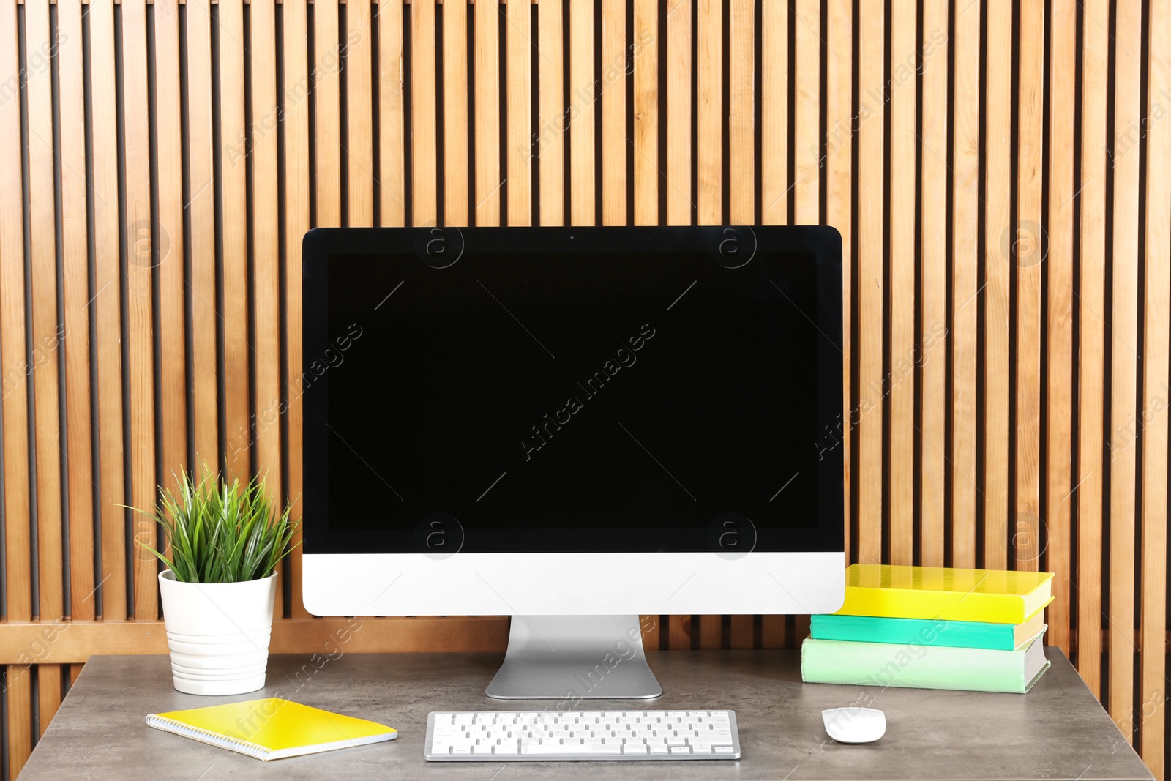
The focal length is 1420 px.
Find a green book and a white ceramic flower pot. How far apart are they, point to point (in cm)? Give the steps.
Green book: pixel (923, 665), depth ≈ 139.7 cm
White ceramic flower pot: pixel (218, 634), depth ≈ 138.3 cm
Difference across the image ≈ 68.9 cm
Depth difference = 139.7 − 138.3 = 1.4 cm
Straight-line distance = √(difference across the image² + depth difference²) = √(68.9² + 1.4²) = 68.9 cm
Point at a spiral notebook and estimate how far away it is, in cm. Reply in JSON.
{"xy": [271, 728], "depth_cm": 128.9}
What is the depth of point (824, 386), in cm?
139.5
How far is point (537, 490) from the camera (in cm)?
138.3
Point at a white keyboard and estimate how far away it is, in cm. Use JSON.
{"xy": [582, 734], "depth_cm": 124.9}
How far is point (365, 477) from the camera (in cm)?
138.1
